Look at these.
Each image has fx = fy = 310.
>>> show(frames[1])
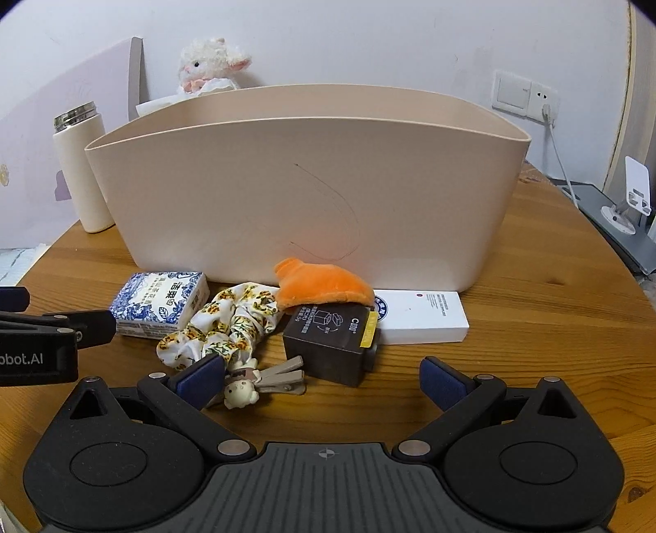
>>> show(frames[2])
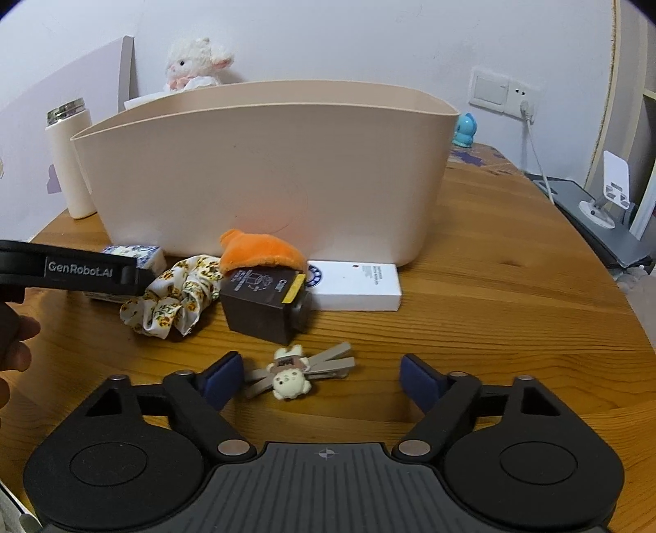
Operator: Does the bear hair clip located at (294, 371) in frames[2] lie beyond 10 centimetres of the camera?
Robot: yep
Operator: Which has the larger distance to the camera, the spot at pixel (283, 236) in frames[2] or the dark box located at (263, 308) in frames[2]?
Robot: the spot at pixel (283, 236) in frames[2]
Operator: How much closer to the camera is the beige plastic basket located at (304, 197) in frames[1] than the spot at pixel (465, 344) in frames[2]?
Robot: 2.7 centimetres
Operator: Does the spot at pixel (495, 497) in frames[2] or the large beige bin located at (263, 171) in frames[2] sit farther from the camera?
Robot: the large beige bin located at (263, 171) in frames[2]
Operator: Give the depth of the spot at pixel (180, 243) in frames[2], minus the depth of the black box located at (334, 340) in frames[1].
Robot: 6.2 centimetres
